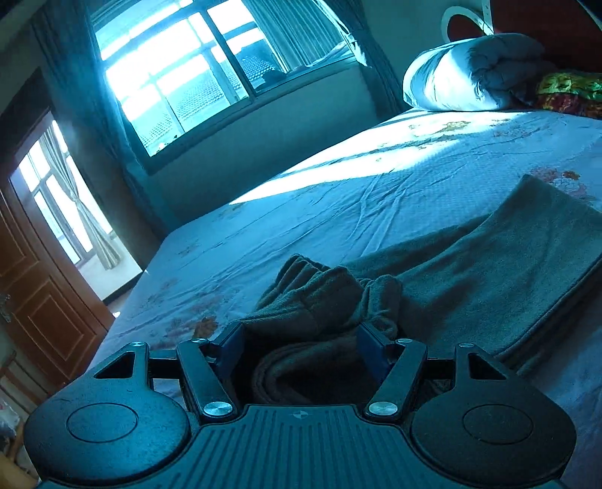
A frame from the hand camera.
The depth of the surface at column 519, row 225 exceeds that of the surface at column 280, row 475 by 20.8 cm.
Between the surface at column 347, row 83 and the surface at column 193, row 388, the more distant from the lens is the surface at column 347, row 83.
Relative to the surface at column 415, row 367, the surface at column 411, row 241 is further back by 24.4 cm.
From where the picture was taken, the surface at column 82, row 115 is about 119.1 cm away.
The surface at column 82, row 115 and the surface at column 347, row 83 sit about 175.3 cm from each other.
